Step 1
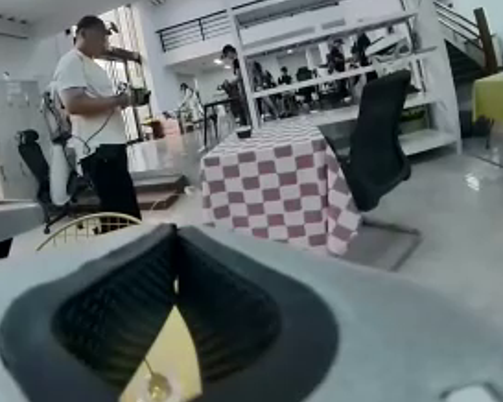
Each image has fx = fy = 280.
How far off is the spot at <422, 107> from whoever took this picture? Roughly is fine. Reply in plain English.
Depth: 3.4m.
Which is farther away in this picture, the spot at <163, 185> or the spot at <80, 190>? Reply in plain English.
Probably the spot at <163, 185>.
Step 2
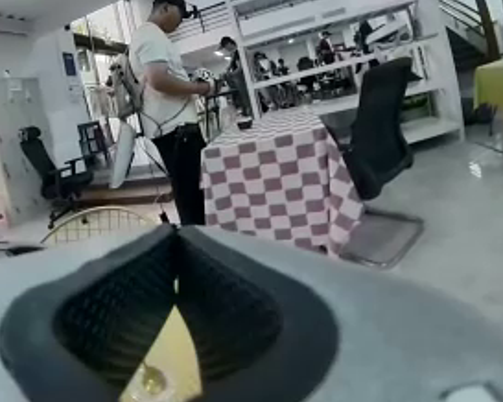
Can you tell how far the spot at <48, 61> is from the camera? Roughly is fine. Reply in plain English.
About 3.5m from the camera.
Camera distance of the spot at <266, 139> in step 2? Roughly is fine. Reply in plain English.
Around 1.3m.
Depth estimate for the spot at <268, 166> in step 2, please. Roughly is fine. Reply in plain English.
Close to 1.4m.
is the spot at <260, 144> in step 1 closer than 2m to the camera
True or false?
True
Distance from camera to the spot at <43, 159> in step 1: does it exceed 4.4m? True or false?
False
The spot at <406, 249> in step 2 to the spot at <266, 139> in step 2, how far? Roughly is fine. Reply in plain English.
About 1.0m apart.
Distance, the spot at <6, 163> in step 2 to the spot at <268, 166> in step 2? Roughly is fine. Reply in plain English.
It's about 3.2m.
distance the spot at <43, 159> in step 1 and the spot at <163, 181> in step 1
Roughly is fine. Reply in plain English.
Approximately 1.5m.
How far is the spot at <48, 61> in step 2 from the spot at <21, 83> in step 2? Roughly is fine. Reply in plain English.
Approximately 1.2m.
